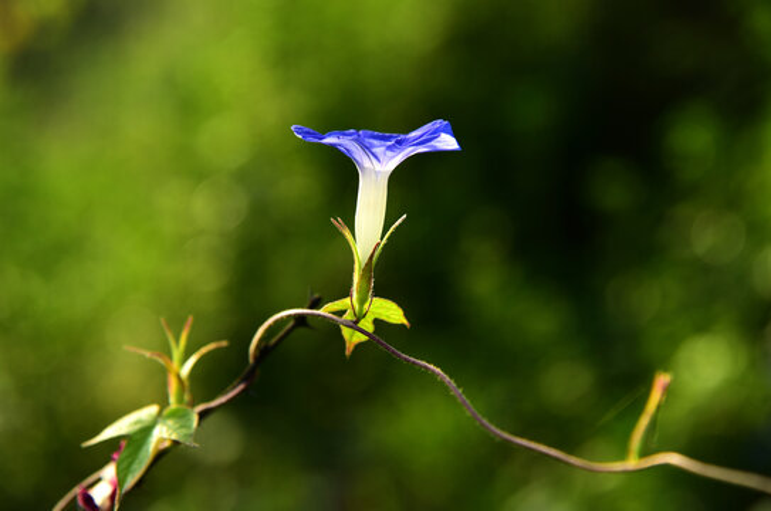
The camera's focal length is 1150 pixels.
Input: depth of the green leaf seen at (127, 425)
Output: 242 mm
